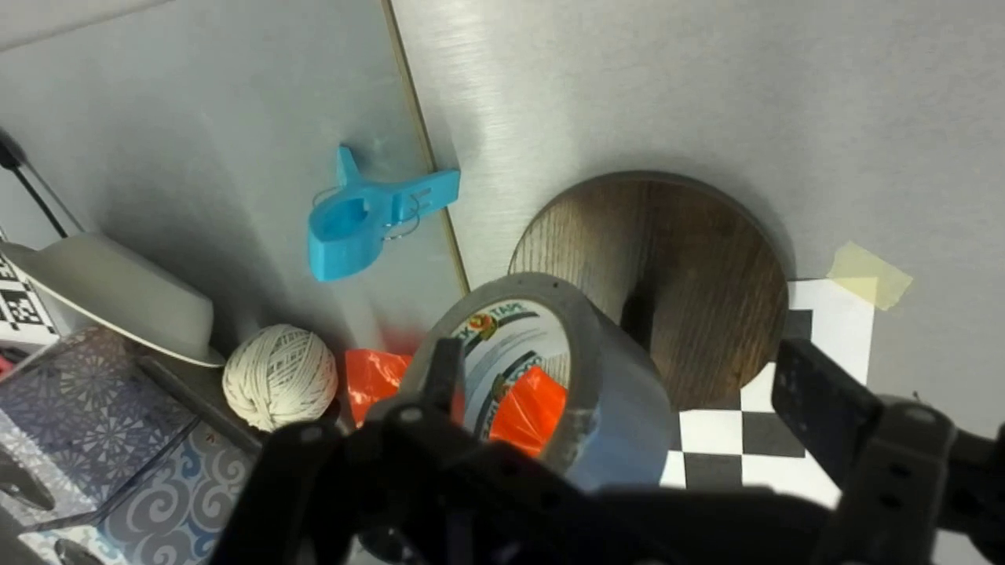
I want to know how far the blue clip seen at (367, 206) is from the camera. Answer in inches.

Approx. 11.7 inches.

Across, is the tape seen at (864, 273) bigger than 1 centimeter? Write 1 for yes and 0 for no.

1

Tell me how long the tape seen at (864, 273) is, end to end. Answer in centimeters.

Approx. 4.4 centimeters.

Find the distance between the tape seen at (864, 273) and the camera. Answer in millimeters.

Approx. 323 millimeters.

